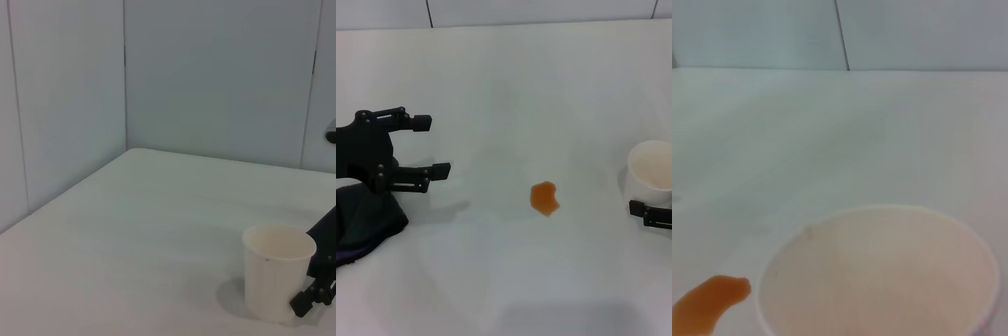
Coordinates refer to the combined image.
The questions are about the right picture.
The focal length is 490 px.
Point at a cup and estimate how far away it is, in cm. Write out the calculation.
Location: (879, 271)
Edge pixels: (764, 270), (999, 270)
Size in pixels = 999 − 764 = 235 px
True size ≈ 12.3 cm
Depth = focal length × true size ÷ size in pixels = 490 × 12.3 ÷ 235 = 25.6 cm
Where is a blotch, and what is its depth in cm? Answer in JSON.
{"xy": [704, 303], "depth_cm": 27.7}
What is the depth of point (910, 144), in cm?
38.7
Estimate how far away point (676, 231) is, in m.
0.360
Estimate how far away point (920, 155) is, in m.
0.369
